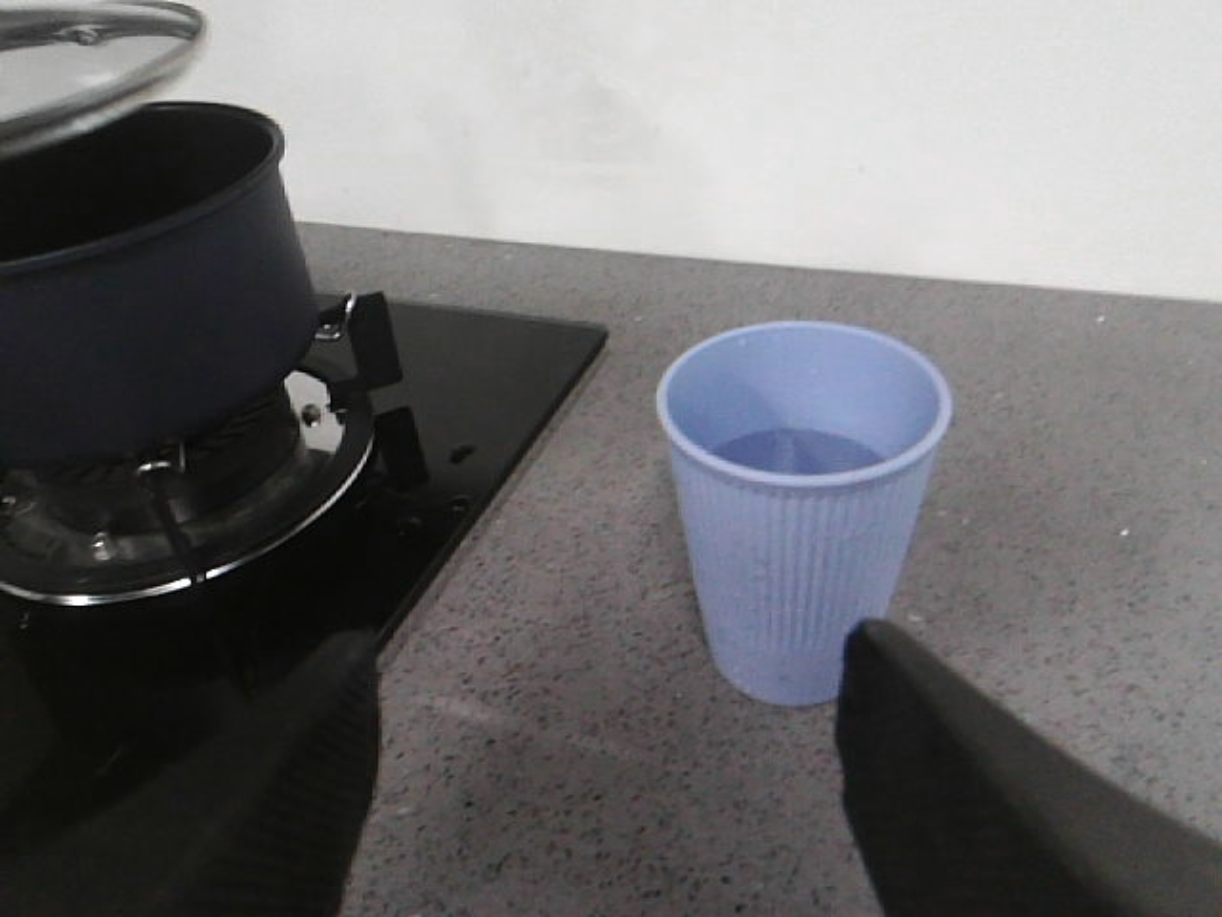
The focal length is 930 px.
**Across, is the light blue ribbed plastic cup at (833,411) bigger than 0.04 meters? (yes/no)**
Yes

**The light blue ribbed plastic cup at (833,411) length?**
11.9 centimeters

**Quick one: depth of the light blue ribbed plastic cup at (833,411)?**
30.8 centimeters

